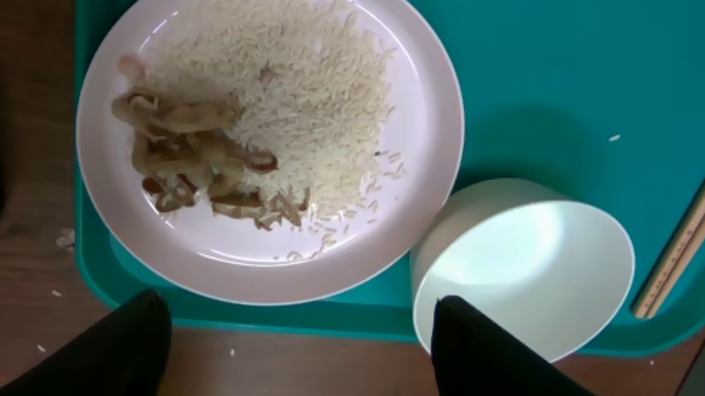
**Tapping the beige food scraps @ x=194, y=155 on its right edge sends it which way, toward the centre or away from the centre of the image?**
away from the centre

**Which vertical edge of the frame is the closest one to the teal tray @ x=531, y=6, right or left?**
right

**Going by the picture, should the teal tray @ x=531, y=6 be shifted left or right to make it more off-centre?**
right

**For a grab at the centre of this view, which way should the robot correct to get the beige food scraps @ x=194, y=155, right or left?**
left

